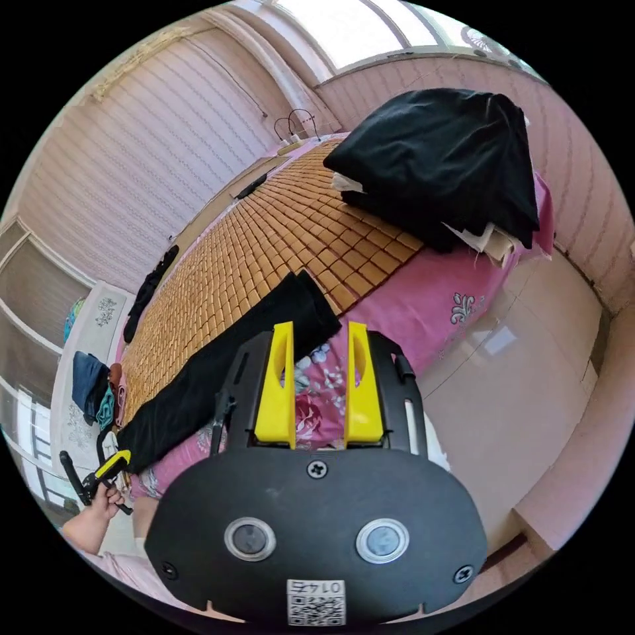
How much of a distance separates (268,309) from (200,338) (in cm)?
23.5

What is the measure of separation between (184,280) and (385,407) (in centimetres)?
87.4

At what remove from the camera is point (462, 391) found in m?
0.54

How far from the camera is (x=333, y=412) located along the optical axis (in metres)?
0.23

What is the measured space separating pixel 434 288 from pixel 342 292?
0.13m

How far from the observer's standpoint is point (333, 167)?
0.667ft

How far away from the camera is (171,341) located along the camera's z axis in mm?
512

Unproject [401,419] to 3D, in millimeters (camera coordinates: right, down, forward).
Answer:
(33, 37, 61)

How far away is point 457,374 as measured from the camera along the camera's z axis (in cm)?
57.0

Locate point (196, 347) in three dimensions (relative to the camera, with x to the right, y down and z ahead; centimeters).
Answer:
(-29.1, 5.8, 39.9)

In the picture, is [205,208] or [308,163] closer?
[308,163]

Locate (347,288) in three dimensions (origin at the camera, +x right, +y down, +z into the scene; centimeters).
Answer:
(4.7, -5.1, 26.1)

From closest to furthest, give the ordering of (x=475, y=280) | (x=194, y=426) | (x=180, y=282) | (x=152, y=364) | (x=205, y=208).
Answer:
(x=475, y=280) → (x=194, y=426) → (x=152, y=364) → (x=180, y=282) → (x=205, y=208)

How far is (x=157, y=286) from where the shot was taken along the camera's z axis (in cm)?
102.1

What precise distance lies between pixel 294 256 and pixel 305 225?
0.09 meters

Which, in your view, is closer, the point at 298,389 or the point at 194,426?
the point at 298,389

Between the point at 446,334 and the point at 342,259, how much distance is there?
19.1cm

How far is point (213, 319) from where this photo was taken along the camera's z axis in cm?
40.5

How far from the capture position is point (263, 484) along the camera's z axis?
4.0 cm

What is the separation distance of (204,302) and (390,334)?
1.602ft

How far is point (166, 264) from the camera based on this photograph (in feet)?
3.48

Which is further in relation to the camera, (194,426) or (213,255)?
(213,255)

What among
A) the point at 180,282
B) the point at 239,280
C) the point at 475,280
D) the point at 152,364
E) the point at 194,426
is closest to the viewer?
the point at 475,280
